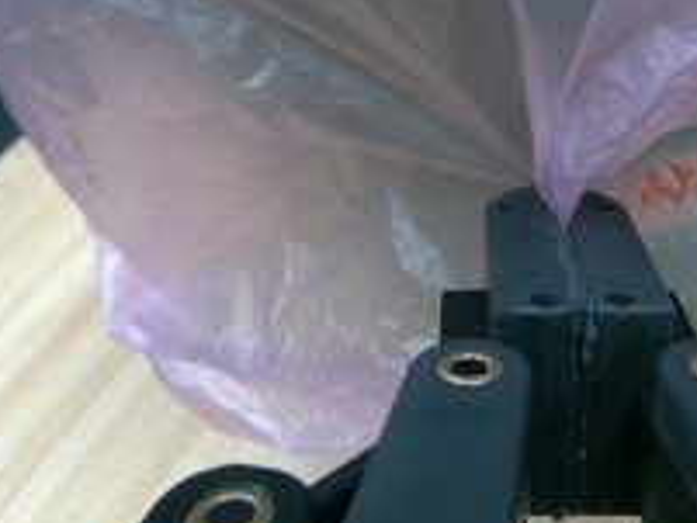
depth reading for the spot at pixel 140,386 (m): 0.295
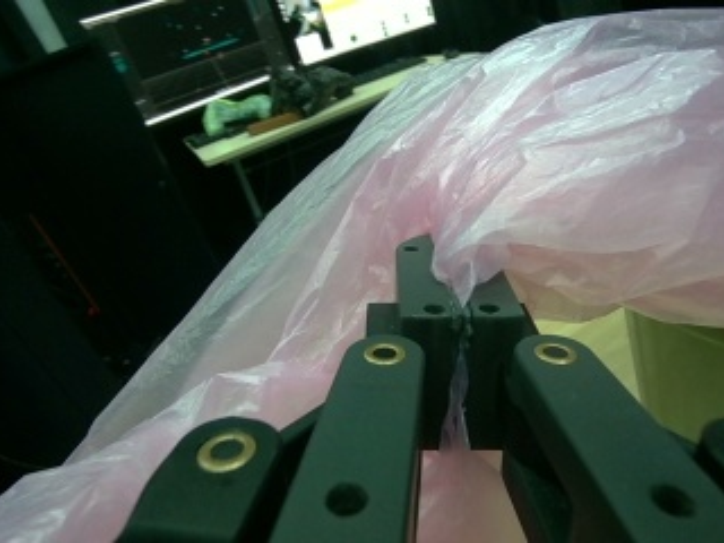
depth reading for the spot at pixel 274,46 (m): 1.793
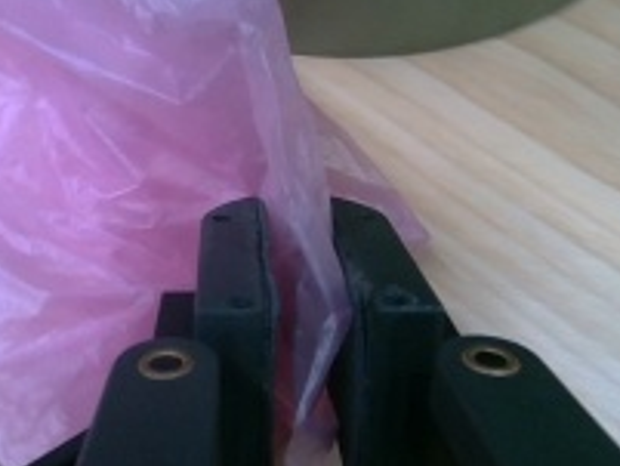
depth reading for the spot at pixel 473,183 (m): 0.130
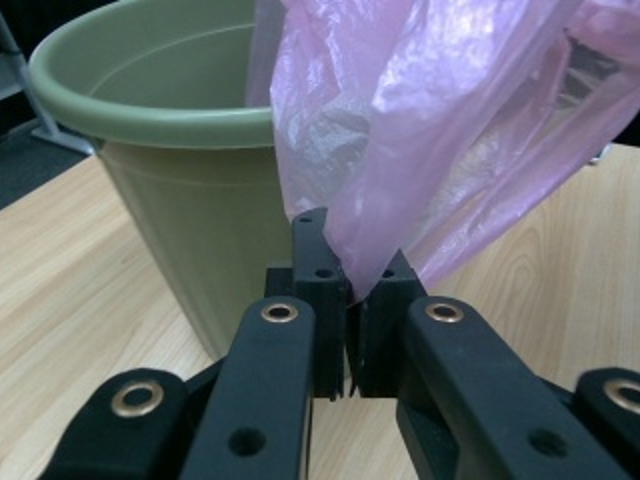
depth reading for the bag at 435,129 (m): 0.084
